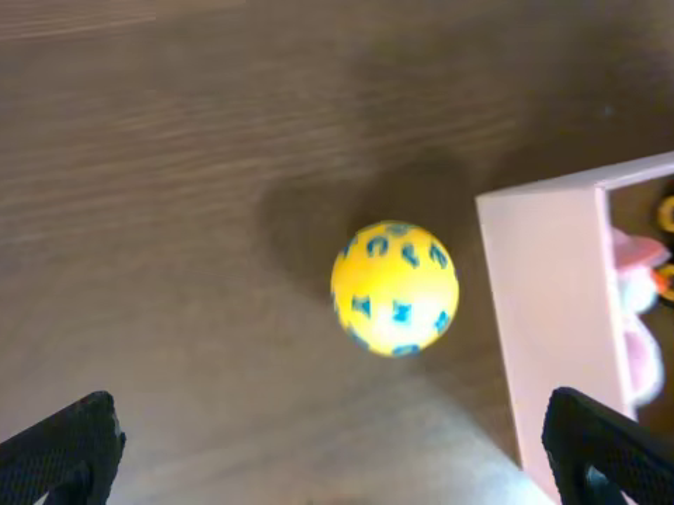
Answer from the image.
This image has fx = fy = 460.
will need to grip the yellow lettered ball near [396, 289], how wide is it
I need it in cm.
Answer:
6.1 centimeters
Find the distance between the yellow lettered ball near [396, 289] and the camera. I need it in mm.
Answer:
206 millimeters
